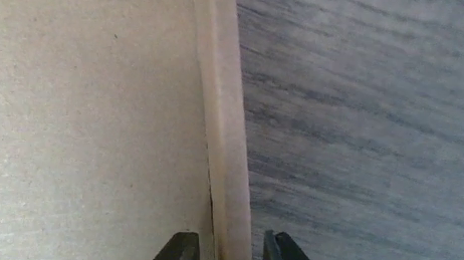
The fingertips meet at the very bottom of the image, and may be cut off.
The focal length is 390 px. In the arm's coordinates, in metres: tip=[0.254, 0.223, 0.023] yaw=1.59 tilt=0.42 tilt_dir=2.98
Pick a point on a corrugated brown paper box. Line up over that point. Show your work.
Corrugated brown paper box: pixel (76, 124)
Where the gripper would land: (231, 255)
Gap right in the picture ≈ -0.039 m
Gap up in the picture ≈ 0.032 m
Picture right, in the arm's axes = (cos(yaw), sin(yaw)) = (cos(1.59), sin(1.59)) = (-0.019, 1.000)
Picture up, in the arm's axes = (-sin(yaw), cos(yaw)) = (-1.000, -0.019)
Move = gap right × picture right + gap up × picture up = -0.039 × (-0.019, 1.000) + 0.032 × (-1.000, -0.019) = (-0.031, -0.040) m
Goal = tip + move = (0.254, 0.223) + (-0.031, -0.040) = (0.223, 0.183) m
Length of the move = √((-0.031)² + (-0.040)²) = 0.051 m
Lined up before moving (within 0.02 m)? 0.051 ≥ 0.02, so no
